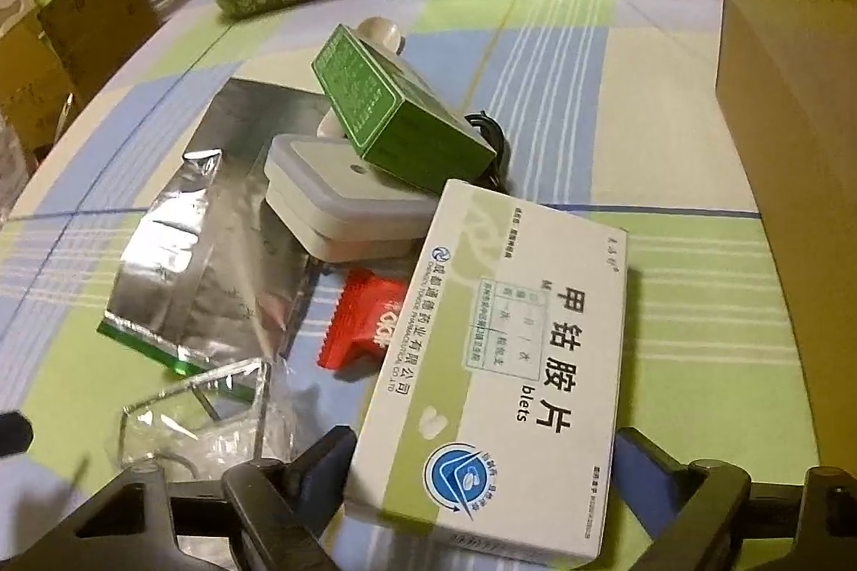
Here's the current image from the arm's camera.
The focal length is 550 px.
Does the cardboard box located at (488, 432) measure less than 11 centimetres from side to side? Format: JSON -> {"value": true}
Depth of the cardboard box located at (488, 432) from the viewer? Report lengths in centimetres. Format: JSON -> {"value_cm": 13.6}
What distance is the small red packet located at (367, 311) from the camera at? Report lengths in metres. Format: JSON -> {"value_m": 0.198}
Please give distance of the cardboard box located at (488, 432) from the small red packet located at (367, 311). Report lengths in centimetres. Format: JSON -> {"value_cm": 8.2}
